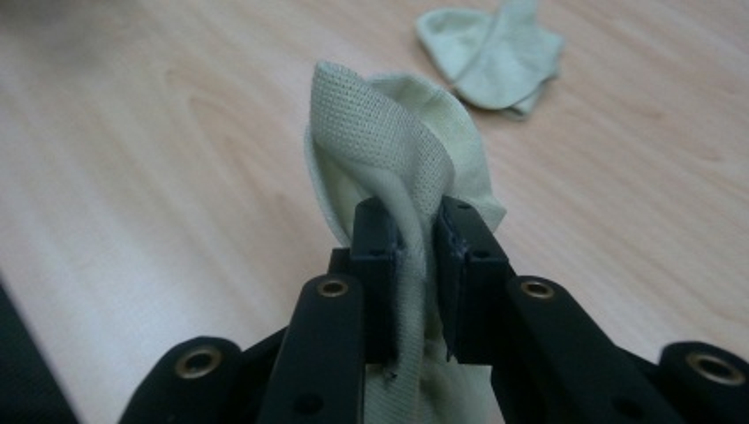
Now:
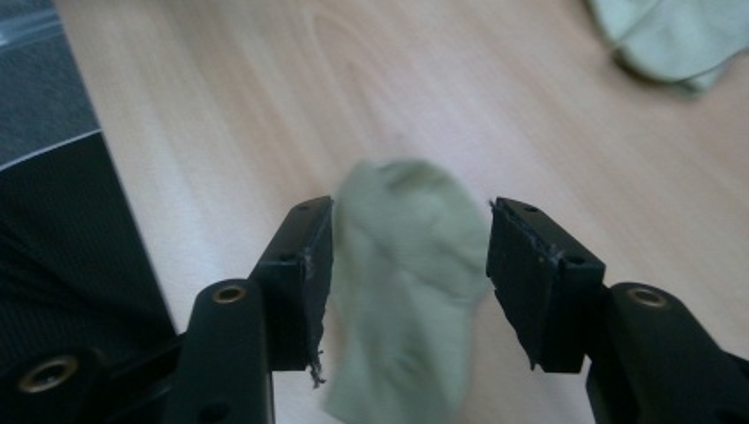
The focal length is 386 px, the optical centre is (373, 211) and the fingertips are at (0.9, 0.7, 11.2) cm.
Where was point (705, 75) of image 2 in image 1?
[525, 100]
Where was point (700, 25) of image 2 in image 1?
[516, 60]
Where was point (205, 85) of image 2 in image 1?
[89, 182]
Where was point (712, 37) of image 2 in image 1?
[525, 70]
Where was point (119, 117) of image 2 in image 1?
[1, 228]
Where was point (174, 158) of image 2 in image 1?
[65, 258]
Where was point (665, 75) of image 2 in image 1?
[494, 104]
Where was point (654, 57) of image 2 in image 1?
[483, 91]
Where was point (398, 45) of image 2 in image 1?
[269, 113]
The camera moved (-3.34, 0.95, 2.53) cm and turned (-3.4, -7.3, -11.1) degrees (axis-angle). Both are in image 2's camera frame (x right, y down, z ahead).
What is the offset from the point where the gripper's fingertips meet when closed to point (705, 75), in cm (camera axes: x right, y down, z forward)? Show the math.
Match in image 1: (525, 100)
Lens distortion: small
Corrected for the turn = (525, 100) rotated by (3.4, 7.3, 11.1) degrees = (611, 106)
Disparity in x = 611 - 705 = -94 px
Pixels from centre = 611 - 373 = 238 px
Depth = (focal length * move right - pixels from centre * move ahead) / disparity = (386 * (-3.34) - 238 * 2.53) / (-94) = (-1289.24 - 602.14) / (-94) = -1891.38 / (-94) = 20.1 cm
Right of the camera: about 17.5 cm
Down from the camera: about -7.2 cm
Offset = (right, down, depth) - fingertips = (17.5, -7.2, 20.1) - (0.9, 0.7, 11.2) = (16.6, -7.9, 8.9) cm
Between the fingers? no
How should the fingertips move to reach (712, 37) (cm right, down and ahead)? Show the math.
Match in image 1: (525, 70)
Lens distortion: small
Corrected for the turn = (525, 70) rotated by (3.4, 7.3, 11.1) degrees = (619, 73)
Disparity in x = 619 - 712 = -93 px
Pixels from centre = 619 - 373 = 246 px
Depth = (focal length * move right - pixels from centre * move ahead) / disparity = (386 * (-3.34) - 246 * 2.53) / (-93) = (-1289.24 - 622.38) / (-93) = -1911.62 / (-93) = 20.6 cm
Right of the camera: about 18.3 cm
Down from the camera: about -9.3 cm
Offset = (right, down, depth) - fingertips = (18.3, -9.3, 20.6) - (0.9, 0.7, 11.2) = (17.4, -10.0, 9.4) cm
Between the fingers? no
